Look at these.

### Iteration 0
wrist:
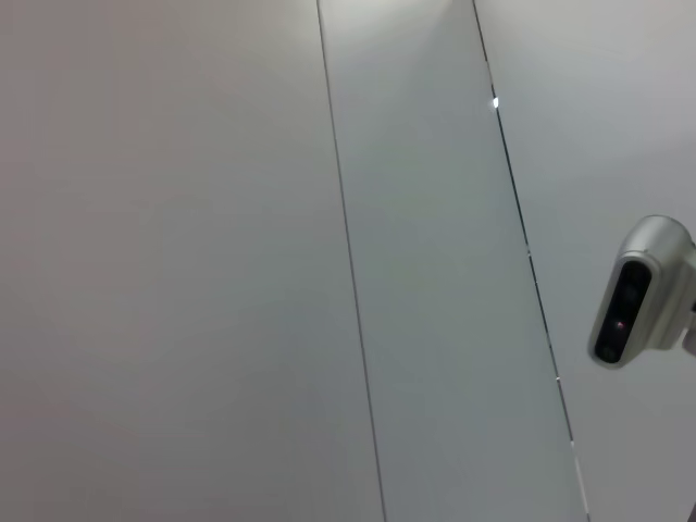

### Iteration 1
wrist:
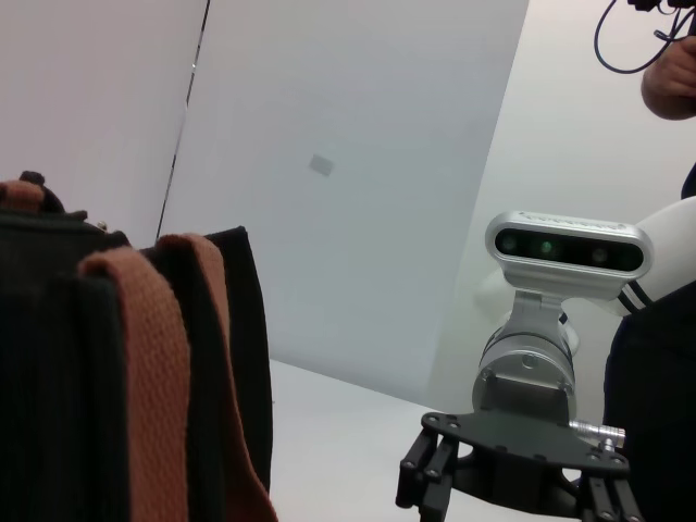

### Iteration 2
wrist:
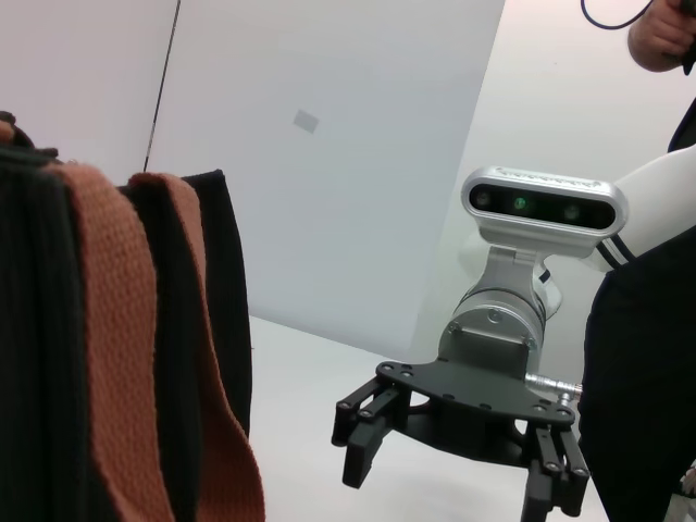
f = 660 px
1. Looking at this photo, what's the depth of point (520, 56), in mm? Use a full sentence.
The estimated depth of point (520, 56) from the camera is 1619 mm.
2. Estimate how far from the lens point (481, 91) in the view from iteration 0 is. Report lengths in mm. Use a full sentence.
Point (481, 91) in the view from iteration 0 has a depth from the camera of 996 mm.
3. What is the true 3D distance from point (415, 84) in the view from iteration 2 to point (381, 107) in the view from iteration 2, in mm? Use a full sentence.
The real-world distance between point (415, 84) in the view from iteration 2 and point (381, 107) in the view from iteration 2 is approximately 50 mm.
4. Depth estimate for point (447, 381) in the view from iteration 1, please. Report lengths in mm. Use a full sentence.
The z-distance from the camera to point (447, 381) in the view from iteration 1 is 1433 mm.
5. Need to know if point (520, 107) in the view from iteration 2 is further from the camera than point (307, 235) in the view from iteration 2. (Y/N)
Y.
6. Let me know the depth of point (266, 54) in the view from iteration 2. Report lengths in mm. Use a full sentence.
The estimated depth of point (266, 54) in the view from iteration 2 from the camera is 840 mm.
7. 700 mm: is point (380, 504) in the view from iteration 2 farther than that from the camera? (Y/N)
N.
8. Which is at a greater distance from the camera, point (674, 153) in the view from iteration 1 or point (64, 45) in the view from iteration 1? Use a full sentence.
Checking point (674, 153) in the view from iteration 1 against point (64, 45) in the view from iteration 1, the farther from the camera turns out to be point (674, 153) in the view from iteration 1.
